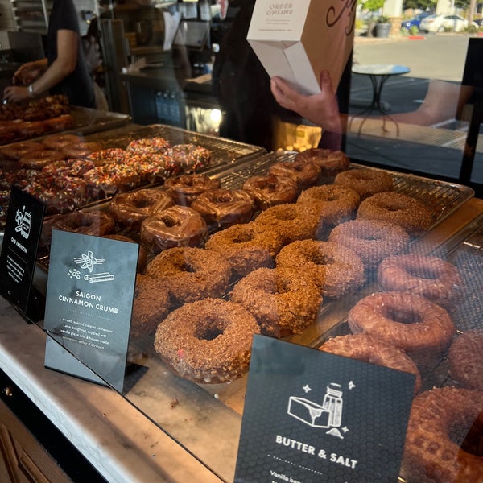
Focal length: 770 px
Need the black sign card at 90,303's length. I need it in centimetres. About 13.5 cm.
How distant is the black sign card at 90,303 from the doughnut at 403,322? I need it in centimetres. About 30.1 cm.
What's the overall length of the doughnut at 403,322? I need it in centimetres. About 10.0 cm.
